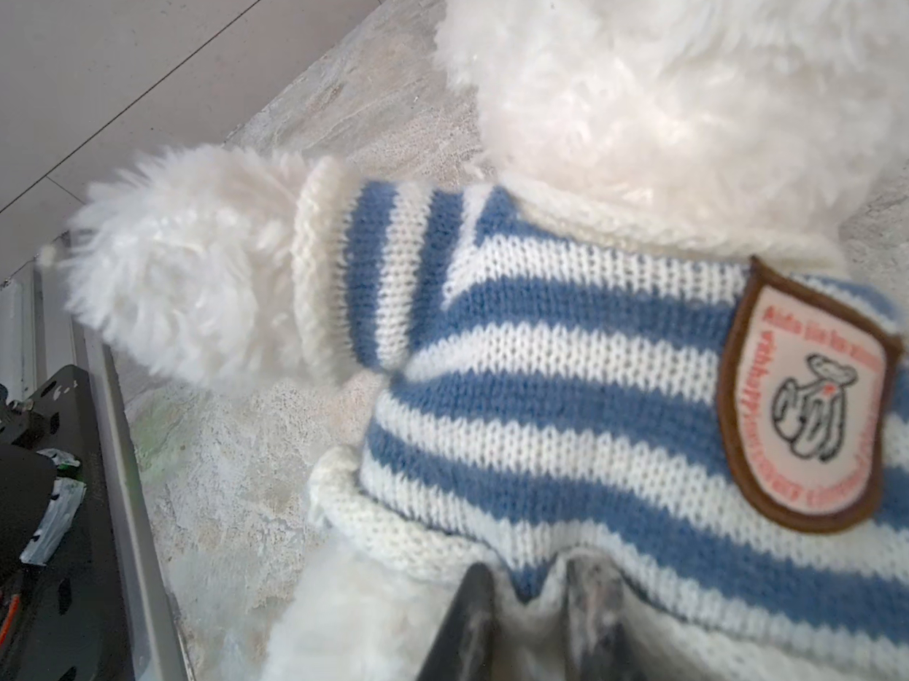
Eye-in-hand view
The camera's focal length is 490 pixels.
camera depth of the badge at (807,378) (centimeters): 7.9
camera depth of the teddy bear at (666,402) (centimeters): 8.0
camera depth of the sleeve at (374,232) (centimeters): 9.5
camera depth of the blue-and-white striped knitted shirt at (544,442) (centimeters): 8.2
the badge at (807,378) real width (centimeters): 2.8
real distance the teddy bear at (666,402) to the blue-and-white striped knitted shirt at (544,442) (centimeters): 2.1
